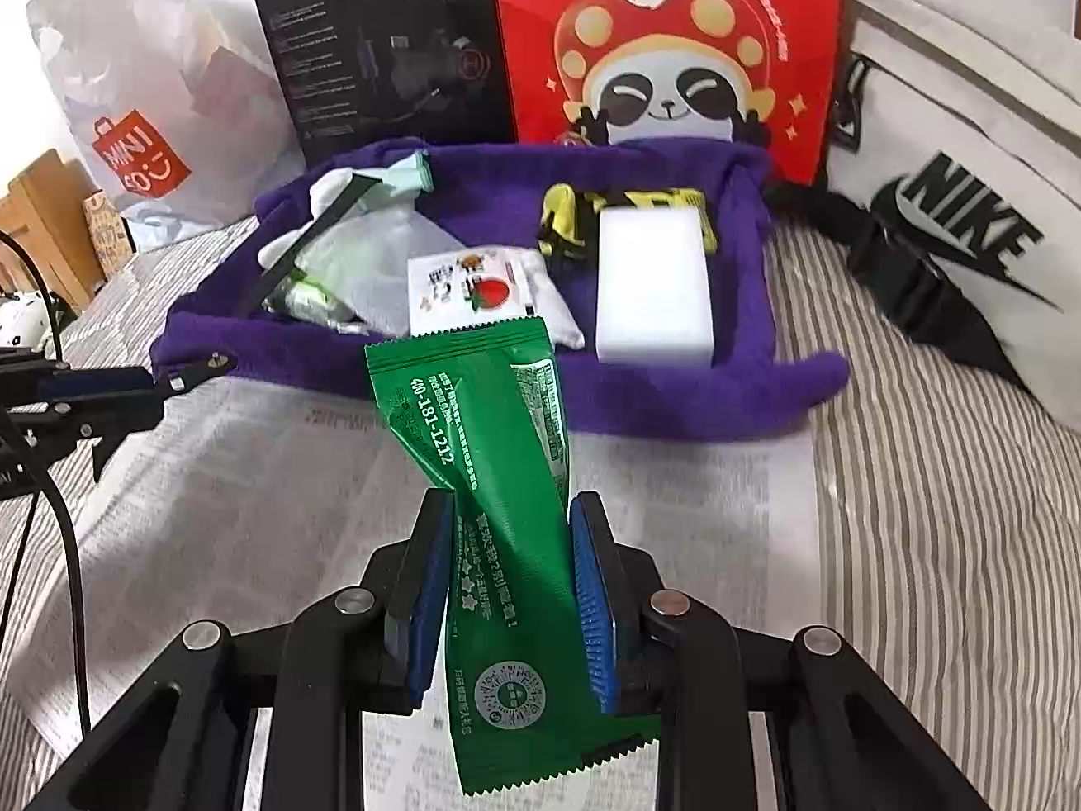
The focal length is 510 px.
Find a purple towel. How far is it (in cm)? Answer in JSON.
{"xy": [668, 393], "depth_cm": 18.8}
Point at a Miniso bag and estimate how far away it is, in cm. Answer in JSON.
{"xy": [131, 87], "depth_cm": 27.5}
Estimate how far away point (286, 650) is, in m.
0.06
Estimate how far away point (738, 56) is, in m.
0.25
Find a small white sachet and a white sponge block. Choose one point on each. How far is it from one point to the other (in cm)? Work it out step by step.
Small white sachet: pixel (470, 290), depth: about 25.1 cm
White sponge block: pixel (656, 286), depth: about 21.3 cm
Gap in the image plane: about 8.4 cm
Depth gap = 25.1 - 21.3 = 3.8 cm
Distance = sqrt(gap in the image plane^2 + depth gap^2) = sqrt(8.4^2 + 3.8^2) = 9.2 cm
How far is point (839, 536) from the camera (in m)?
0.17
